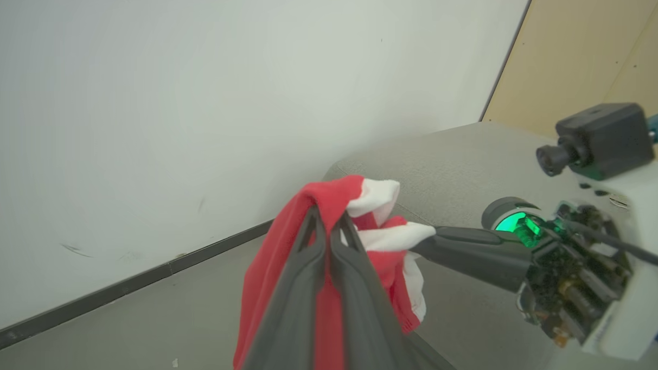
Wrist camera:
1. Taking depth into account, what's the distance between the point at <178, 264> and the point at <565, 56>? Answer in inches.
roughly 76.2 inches
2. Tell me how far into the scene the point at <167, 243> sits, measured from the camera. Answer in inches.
roughly 25.1 inches
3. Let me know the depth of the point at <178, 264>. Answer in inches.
roughly 26.9 inches
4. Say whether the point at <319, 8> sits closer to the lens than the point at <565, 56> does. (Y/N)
Y
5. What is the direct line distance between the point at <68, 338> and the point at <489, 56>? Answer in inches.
roughly 74.1 inches
